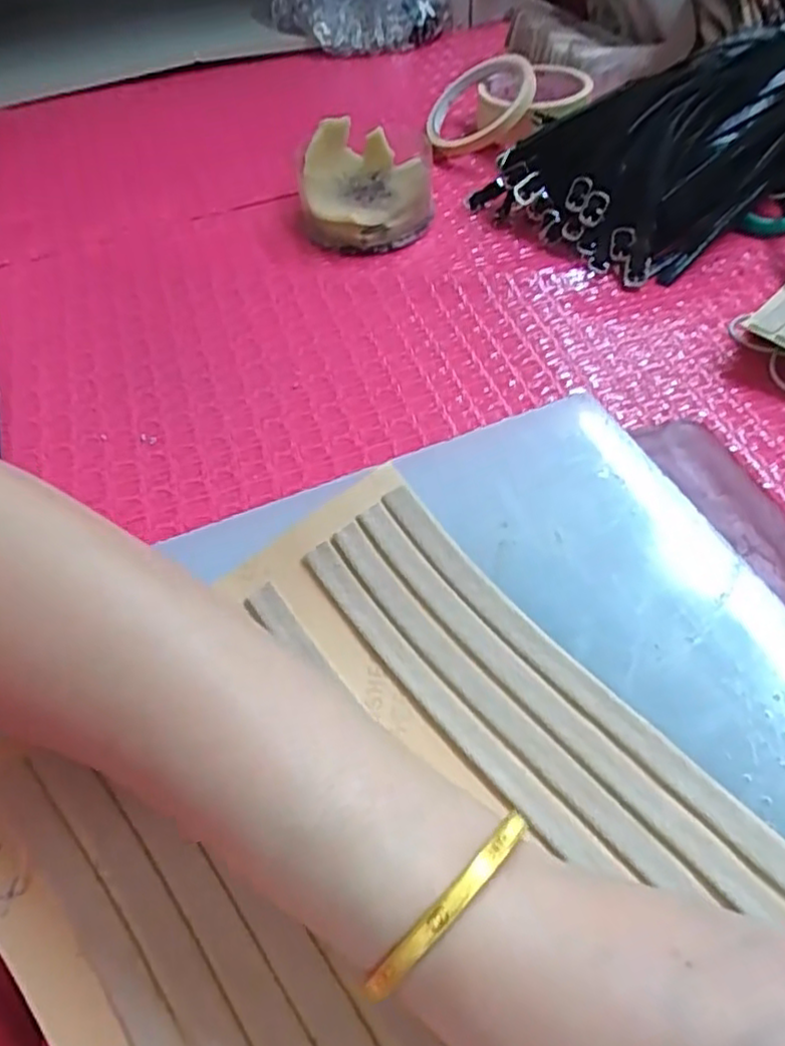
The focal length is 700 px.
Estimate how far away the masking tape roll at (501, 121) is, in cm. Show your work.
Endpoints: (425, 131), (536, 80)
Real size ≈ 9.6 cm
Size in the image = sqrt((536 - 425)^2 + (131 - 80)^2) = 122 px
Distance = focal length * real size / size in the image = 700 * 9.6 / 122 = 55.1 cm
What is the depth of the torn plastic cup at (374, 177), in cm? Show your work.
Endpoints: (348, 116), (348, 252)
Real size ≈ 9.5 cm
Size in the image = 252 - 116 = 136 px
Distance = focal length * real size / size in the image = 700 * 9.5 / 136 = 48.9 cm
